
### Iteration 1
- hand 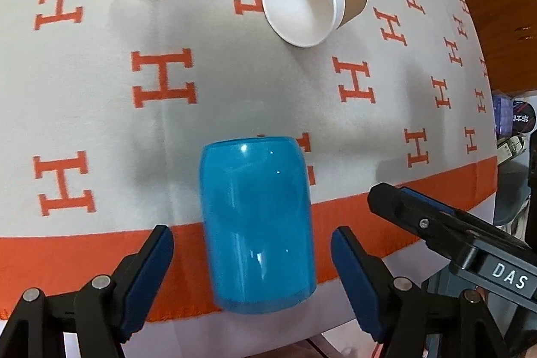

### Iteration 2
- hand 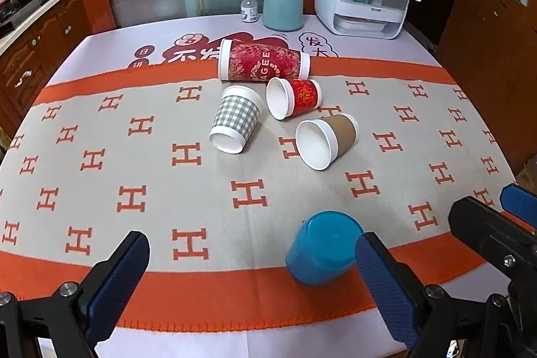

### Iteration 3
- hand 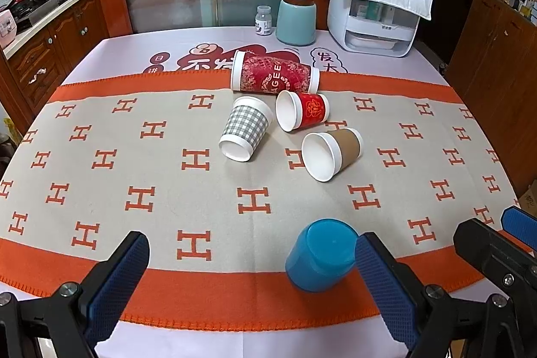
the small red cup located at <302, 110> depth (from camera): 42 cm
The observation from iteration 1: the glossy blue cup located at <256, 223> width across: 6 cm
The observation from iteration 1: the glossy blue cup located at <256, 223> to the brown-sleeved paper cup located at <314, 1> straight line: 16 cm
